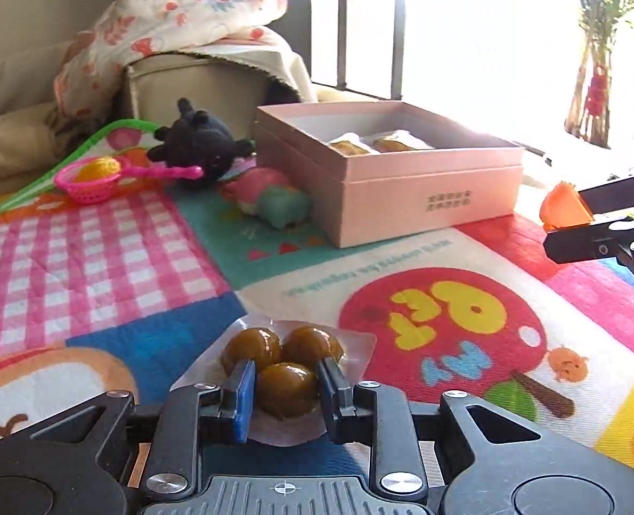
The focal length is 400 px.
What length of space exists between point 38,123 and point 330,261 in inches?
23.36

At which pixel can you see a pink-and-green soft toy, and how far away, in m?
(276, 196), 0.301 m

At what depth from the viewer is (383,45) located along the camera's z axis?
2760 mm

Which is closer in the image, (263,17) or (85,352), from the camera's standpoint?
(85,352)

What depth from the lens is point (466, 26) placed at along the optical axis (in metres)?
2.143

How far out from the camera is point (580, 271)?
0.280m

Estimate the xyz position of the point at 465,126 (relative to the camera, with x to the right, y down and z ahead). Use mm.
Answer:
(162, -141, 395)

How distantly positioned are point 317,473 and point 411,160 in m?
0.218

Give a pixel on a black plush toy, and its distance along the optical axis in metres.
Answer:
(197, 138), 0.339 metres

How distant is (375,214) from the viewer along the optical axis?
28.6 cm

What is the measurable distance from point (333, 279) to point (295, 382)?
129 mm

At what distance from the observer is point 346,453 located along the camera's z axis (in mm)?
152

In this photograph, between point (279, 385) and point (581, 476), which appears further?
point (279, 385)

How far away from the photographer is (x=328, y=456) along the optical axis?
14.9 centimetres

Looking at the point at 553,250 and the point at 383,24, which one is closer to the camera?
the point at 553,250

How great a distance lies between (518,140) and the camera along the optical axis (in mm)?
2094

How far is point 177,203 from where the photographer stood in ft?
1.153

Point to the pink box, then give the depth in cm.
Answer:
(415, 191), 29.1 cm

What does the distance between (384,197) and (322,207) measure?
48 millimetres

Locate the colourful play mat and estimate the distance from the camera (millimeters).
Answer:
(69, 260), 261 millimeters

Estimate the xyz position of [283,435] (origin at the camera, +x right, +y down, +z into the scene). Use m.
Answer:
(-0.011, 0.064, 0.132)

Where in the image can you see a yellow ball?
(90, 174)

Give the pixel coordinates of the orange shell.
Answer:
(565,204)
